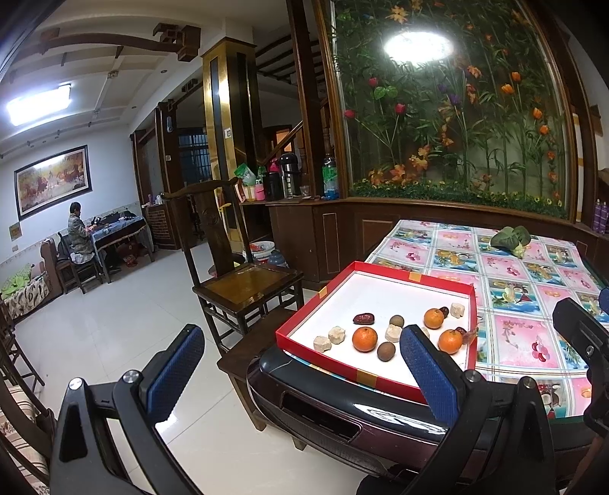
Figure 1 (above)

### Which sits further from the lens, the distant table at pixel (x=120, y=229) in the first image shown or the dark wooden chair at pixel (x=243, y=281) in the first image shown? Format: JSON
{"result": "distant table"}

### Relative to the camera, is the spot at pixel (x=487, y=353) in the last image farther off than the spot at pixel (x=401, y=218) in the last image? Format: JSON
{"result": false}

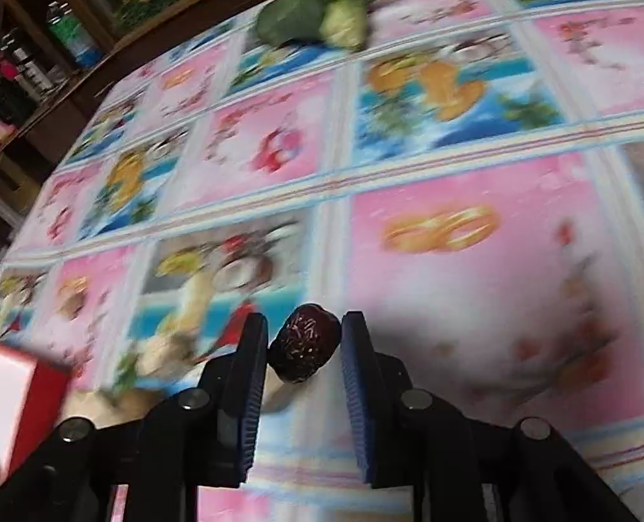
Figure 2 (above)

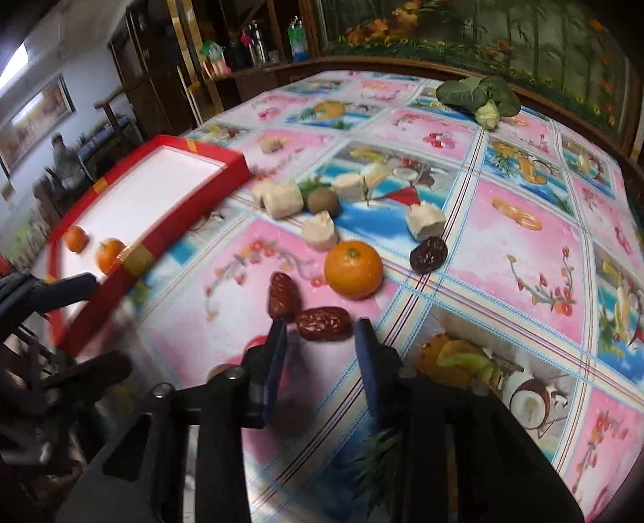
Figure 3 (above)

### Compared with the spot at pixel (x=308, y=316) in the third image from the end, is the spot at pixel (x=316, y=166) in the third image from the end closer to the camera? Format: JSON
{"result": false}

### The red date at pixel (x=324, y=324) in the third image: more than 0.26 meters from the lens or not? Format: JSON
{"result": false}

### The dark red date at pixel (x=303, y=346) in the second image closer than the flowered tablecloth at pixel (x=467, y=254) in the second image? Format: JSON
{"result": true}

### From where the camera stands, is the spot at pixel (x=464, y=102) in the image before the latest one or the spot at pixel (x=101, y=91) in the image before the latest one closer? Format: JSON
{"result": "spot at pixel (x=464, y=102) in the image before the latest one"}

